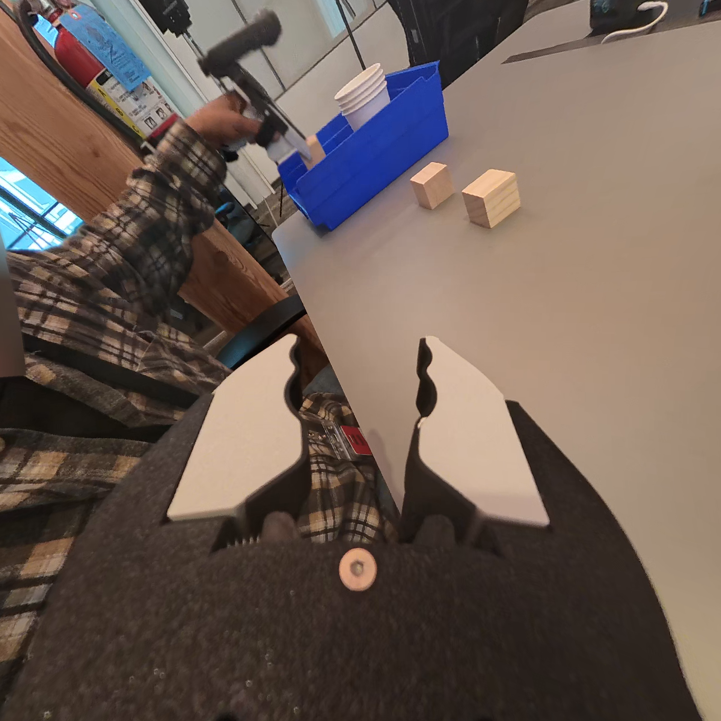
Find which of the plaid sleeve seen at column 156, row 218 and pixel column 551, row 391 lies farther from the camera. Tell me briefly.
The plaid sleeve seen at column 156, row 218.
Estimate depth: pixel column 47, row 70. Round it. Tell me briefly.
About 20 in from the camera.
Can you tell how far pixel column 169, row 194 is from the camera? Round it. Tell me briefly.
Depth: 18 in.
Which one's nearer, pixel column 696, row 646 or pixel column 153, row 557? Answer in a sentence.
That's pixel column 153, row 557.
